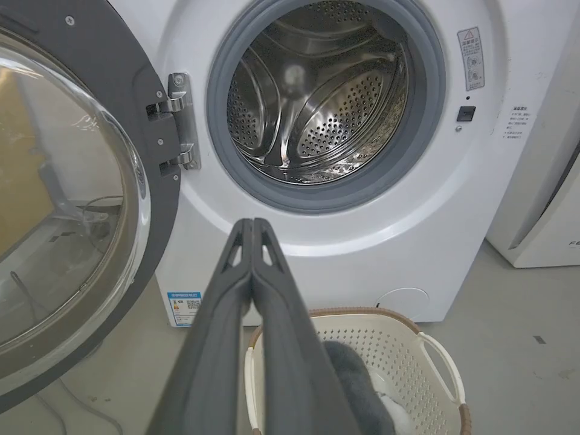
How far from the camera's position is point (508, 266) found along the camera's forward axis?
885 mm

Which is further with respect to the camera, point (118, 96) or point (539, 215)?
point (539, 215)

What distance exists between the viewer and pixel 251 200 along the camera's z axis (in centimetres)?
49.5

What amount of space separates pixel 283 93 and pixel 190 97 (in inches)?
16.11

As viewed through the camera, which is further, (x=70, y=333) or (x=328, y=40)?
(x=328, y=40)

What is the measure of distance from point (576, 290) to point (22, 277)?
1161mm

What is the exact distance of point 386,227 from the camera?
1.780 feet

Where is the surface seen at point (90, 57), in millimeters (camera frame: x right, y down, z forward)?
(-189, -152, 252)

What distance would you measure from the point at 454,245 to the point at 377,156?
0.218 meters

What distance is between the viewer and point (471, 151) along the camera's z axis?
18.64 inches

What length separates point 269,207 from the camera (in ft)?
1.661

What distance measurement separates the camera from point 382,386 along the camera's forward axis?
0.565 m

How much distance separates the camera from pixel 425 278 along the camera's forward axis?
0.600 metres

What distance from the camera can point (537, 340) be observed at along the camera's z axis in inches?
26.97

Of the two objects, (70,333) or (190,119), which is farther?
(190,119)

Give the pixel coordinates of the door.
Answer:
(6, 199)

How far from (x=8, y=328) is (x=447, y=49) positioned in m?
0.611

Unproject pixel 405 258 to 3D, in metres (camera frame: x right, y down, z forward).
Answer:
(0.210, 0.077, 0.566)
